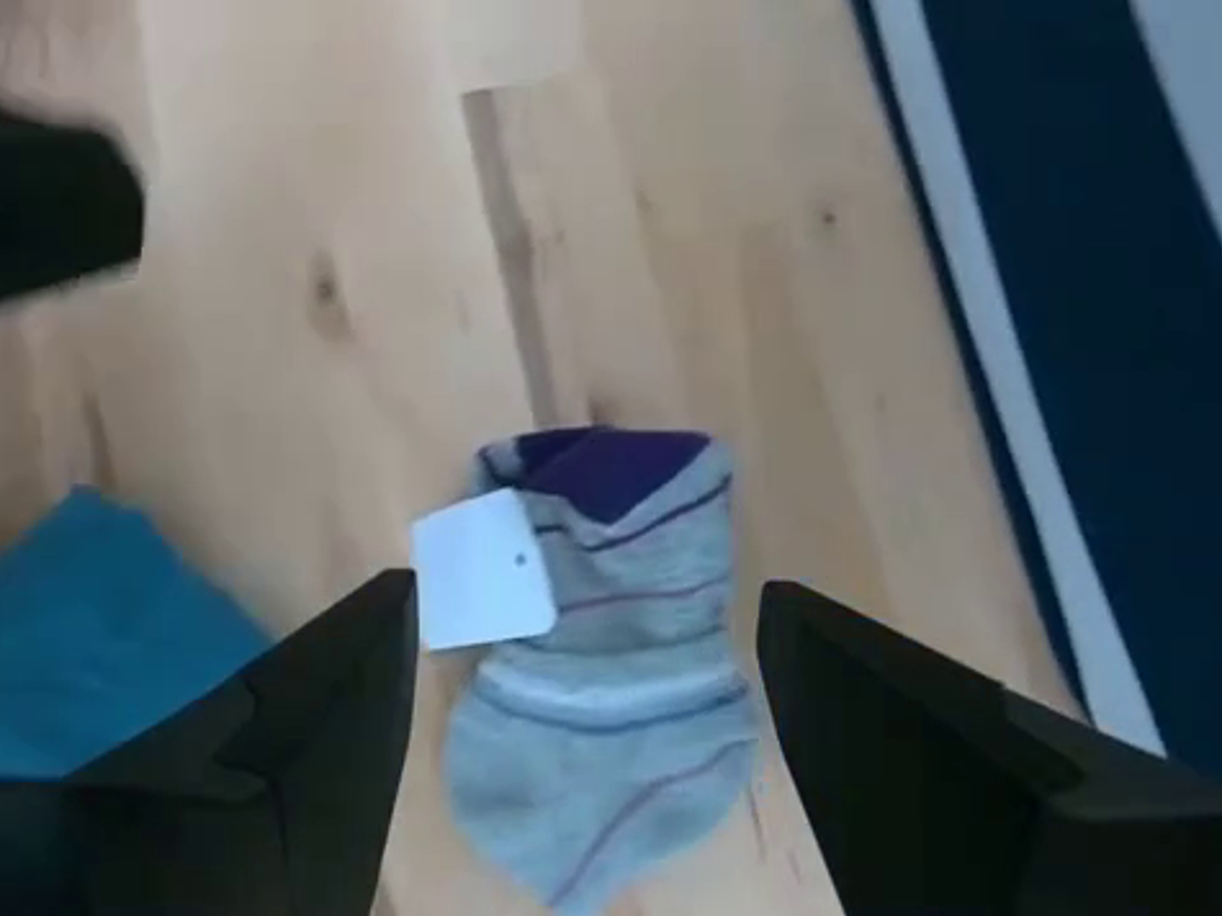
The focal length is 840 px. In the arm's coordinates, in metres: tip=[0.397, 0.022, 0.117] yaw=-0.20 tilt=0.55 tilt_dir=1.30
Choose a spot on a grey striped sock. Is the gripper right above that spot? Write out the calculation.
Grey striped sock: at (603, 672)
Where the gripper would land: (543, 619)
Gap right in the picture ≈ 0.015 m
Gap up in the picture ≈ -0.012 m
Picture right, in the arm's axes = (cos(yaw), sin(yaw)) = (cos(-0.20), sin(-0.20)) = (0.980, -0.199)
Picture up, in the arm's axes = (-sin(yaw), cos(yaw)) = (0.199, 0.980)
Move = gap right × picture right + gap up × picture up = 0.015 × (0.980, -0.199) + (-0.012) × (0.199, 0.980) = (0.012, -0.015) m
Goal = tip + move = (0.397, 0.022) + (0.012, -0.015) = (0.409, 0.007) m
Length of the move = √(0.012² + (-0.015)²) = 0.019 m
Lined up (within 0.02 m)? 0.019 < 0.02, so yes
